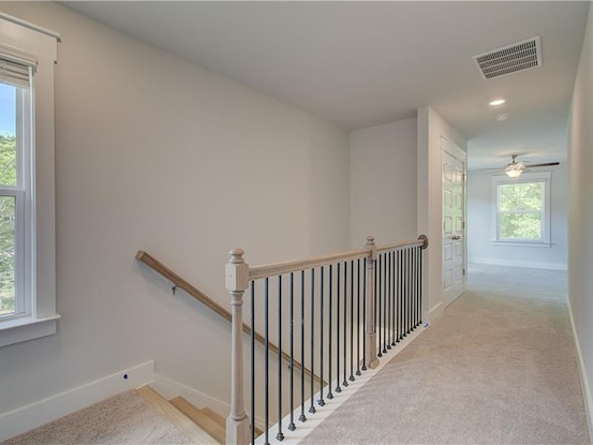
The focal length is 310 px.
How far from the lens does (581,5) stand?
1.83m

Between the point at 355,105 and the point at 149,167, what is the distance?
7.28ft

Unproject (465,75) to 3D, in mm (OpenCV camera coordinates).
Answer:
(1390, -1213, 2677)

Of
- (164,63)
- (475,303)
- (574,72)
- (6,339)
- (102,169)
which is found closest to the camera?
(6,339)

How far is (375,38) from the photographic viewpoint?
6.86 ft

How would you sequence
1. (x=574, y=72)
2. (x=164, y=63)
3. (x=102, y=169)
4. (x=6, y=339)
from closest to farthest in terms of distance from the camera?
(x=6, y=339)
(x=102, y=169)
(x=164, y=63)
(x=574, y=72)

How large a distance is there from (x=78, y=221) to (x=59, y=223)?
0.32ft

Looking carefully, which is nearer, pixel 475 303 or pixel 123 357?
pixel 123 357

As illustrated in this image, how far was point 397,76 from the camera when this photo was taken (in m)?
2.68

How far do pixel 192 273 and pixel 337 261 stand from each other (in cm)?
113

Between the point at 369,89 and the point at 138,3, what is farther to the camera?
the point at 369,89

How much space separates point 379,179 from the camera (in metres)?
4.15

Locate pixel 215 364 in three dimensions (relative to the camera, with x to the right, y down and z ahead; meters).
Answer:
(-0.66, 1.14, 2.50)

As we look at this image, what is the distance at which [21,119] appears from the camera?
160cm

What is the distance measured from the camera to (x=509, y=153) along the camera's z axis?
5.95 metres

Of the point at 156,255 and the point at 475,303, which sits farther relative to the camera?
the point at 475,303

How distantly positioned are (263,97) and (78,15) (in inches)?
61.6

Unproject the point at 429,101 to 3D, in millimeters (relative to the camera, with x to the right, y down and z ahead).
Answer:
(1328, -1218, 3240)

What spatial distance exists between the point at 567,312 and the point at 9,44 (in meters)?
5.39

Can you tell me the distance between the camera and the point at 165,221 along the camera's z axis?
7.18 ft

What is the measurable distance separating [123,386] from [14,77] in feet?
6.12

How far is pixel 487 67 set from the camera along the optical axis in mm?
2519

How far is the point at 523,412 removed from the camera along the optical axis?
186 cm
